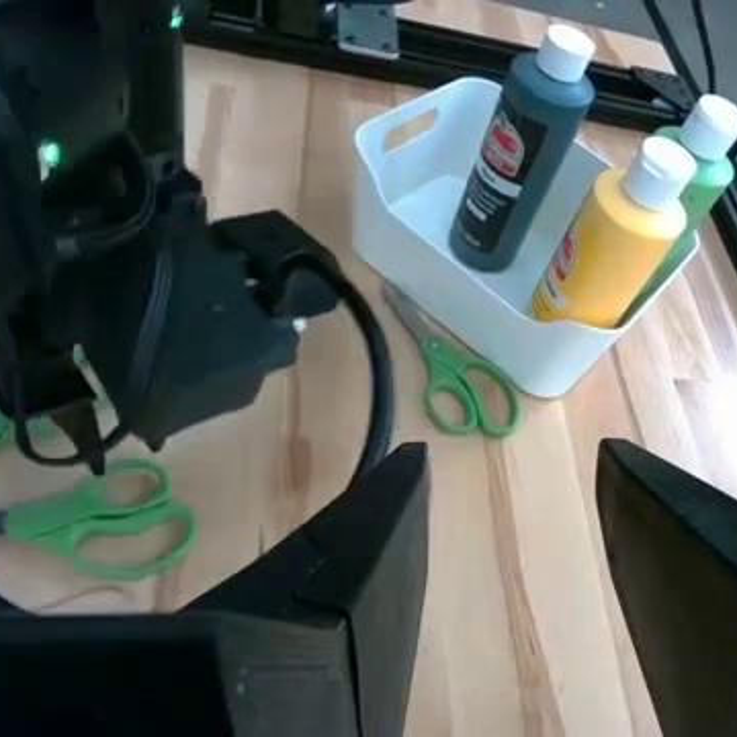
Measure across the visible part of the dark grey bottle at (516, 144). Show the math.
Real size ≈ 4.5 cm
Endpoints: (488, 130), (557, 165)
Size in pixels = √((557 - 488)² + (165 - 130)²) = 77 px
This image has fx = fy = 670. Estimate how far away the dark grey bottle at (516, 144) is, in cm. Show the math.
Depth = focal length · real size / size in pixels = 670 · 4.5 / 77 = 39.2 cm
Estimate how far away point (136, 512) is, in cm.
30.9
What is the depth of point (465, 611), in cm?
32.8
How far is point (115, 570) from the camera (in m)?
0.293
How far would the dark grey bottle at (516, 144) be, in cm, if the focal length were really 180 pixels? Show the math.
Depth = focal length · real size / size in pixels = 180 · 4.5 / 77 = 10.5 cm
